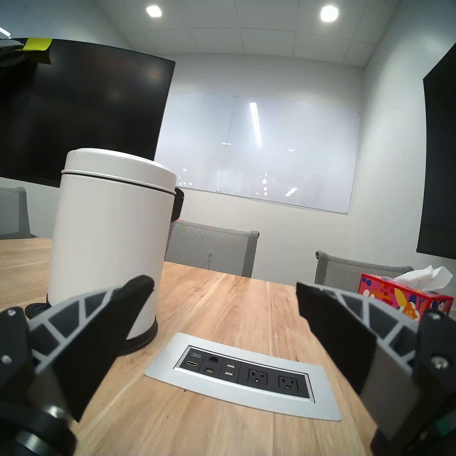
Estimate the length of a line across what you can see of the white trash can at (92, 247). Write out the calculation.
Real span: about 15.3 cm
Endpoints: (52, 239), (163, 261)
Span in the image = sqrt((163 - 52)^2 + (261 - 239)^2) = 113 px
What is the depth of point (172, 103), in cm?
277.2
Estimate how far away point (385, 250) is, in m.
1.534
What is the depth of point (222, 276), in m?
0.804
